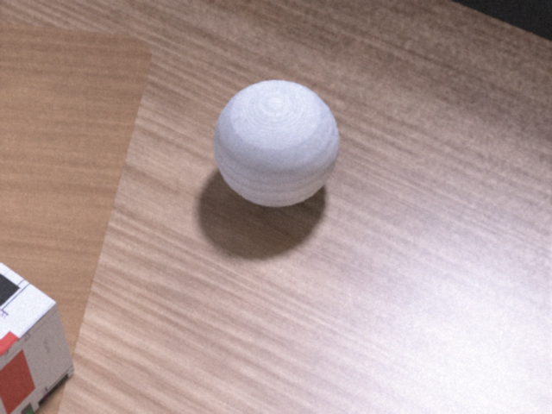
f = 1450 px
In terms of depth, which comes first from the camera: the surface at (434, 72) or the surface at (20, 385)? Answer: surface at (20, 385)
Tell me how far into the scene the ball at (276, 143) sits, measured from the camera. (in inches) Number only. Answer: 24.5
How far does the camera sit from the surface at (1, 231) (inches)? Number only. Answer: 26.0
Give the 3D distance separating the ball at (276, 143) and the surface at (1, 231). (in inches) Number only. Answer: 5.4
